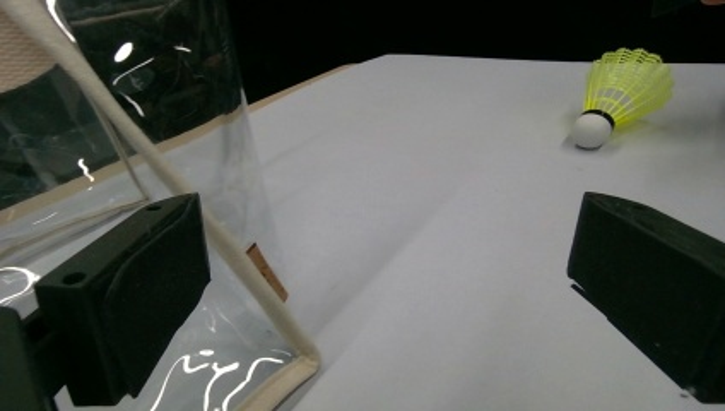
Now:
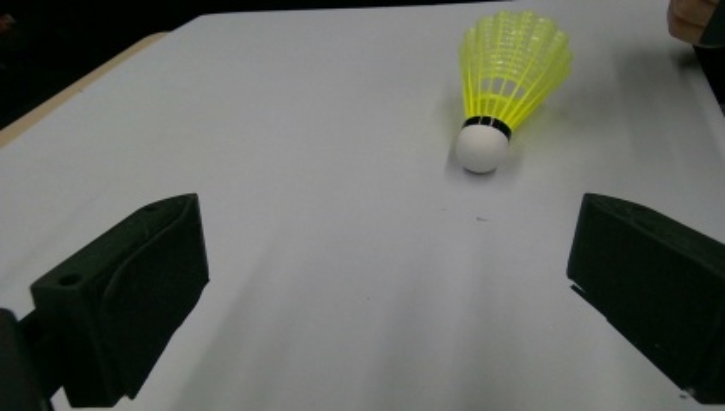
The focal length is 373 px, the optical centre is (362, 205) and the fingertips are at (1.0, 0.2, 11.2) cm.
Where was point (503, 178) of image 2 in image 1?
[604, 153]
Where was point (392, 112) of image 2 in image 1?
[528, 114]
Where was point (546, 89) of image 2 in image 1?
[648, 102]
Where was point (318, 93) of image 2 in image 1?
[473, 102]
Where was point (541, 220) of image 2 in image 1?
[626, 175]
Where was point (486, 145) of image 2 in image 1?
[594, 126]
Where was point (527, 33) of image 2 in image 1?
[638, 62]
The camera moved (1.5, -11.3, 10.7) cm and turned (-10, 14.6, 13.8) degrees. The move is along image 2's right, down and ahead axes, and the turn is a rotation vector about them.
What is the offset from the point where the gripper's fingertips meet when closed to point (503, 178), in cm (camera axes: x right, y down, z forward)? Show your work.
Same point in image 1: (604, 153)
Lens distortion: small
With the camera's turn undone = (604, 153) rotated by (10, -14.6, -13.8) degrees = (470, 52)
Parallax in y = 52 − 178 = -126 px
Pixels from centre = 52 − 205 = -153 px
Depth = (focal length × move down − pixels from centre × move ahead) ÷ parallax = (373 × (-11.3) − (-153) × 10.7) ÷ (-126) = (-4214.9 − (-1637.1)) ÷ (-126) = -2577.8 ÷ (-126) = 20.5 cm
Right of the camera = (x − centre x) × depth ÷ focal length = (503 − 362) × 20.5 ÷ 373 = 7.7 cm
Down from the camera = (y − centre y) × depth ÷ focal length = (178 − 205) × 20.5 ÷ 373 = -1.5 cm
Offset = (right, down, depth) − fingertips = (7.7, -1.5, 20.5) − (1.0, 0.2, 11.2) = (6.7, -1.7, 9.3) cm
If I closed now, would that point be between the fingertips? no
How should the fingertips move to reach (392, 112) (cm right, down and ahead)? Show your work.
Same point in image 1: (528, 114)
Lens distortion: small
With the camera's turn undone = (528, 114) rotated by (10, -14.6, -13.8) degrees = (398, 24)
Parallax in y = 24 − 112 = -88 px
Pixels from centre = 24 − 205 = -181 px
Depth = (focal length × move down − pixels from centre × move ahead) ÷ parallax = (373 × (-11.3) − (-181) × 10.7) ÷ (-88) = (-4214.9 − (-1936.7)) ÷ (-88) = -2278.2 ÷ (-88) = 25.9 cm
Right of the camera = (x − centre x) × depth ÷ focal length = (392 − 362) × 25.9 ÷ 373 = 2.1 cm
Down from the camera = (y − centre y) × depth ÷ focal length = (112 − 205) × 25.9 ÷ 373 = -6.5 cm
Offset = (right, down, depth) − fingertips = (2.1, -6.5, 25.9) − (1.0, 0.2, 11.2) = (1.1, -6.7, 14.7) cm
If I closed now, would that point be between the fingertips? no
